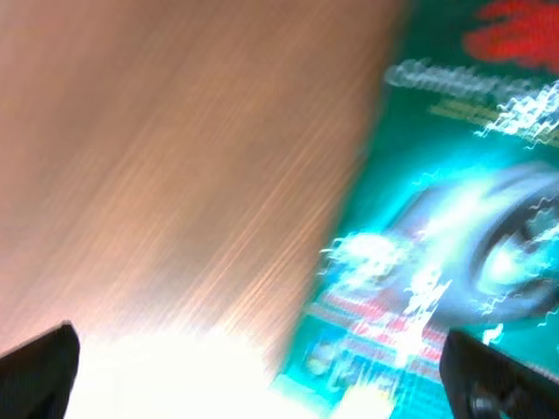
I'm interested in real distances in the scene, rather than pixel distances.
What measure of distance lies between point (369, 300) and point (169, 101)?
18.2 centimetres

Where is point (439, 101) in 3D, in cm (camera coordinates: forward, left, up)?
(21.1, -8.8, 5.9)

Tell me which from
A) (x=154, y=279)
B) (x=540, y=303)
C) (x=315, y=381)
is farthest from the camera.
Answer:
(x=154, y=279)

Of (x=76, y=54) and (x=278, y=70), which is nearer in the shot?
(x=278, y=70)

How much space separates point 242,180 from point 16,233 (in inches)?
7.62

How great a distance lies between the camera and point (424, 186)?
8.35 inches

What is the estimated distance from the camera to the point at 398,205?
21.7 centimetres

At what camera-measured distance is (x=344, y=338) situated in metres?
0.229

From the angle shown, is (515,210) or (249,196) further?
(249,196)

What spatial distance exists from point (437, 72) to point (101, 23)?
228 millimetres

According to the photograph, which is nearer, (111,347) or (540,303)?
(540,303)

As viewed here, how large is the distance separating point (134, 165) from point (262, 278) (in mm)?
120

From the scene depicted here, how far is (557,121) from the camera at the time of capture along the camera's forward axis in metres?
0.198

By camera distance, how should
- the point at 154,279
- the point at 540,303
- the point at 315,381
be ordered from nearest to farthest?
the point at 540,303 < the point at 315,381 < the point at 154,279

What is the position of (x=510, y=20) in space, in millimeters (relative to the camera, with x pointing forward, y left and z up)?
(201, -120, 99)

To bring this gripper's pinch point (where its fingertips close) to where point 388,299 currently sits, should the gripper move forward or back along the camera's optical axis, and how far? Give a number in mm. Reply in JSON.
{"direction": "forward", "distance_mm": 126}

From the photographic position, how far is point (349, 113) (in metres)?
0.227

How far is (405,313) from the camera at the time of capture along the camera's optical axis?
21.9 centimetres

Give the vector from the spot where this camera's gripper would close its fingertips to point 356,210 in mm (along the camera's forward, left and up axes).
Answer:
(130, -50, 34)

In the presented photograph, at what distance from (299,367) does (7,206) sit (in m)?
0.256

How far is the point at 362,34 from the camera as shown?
0.734 ft

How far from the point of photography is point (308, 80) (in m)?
0.232

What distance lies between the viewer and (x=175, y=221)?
0.840 feet

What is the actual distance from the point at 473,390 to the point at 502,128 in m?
0.162

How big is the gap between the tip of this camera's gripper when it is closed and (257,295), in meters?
0.152

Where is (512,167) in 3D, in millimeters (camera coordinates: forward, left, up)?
(203, -122, 22)

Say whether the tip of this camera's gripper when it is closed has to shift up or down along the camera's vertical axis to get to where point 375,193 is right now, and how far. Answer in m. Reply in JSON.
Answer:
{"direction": "up", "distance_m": 0.044}
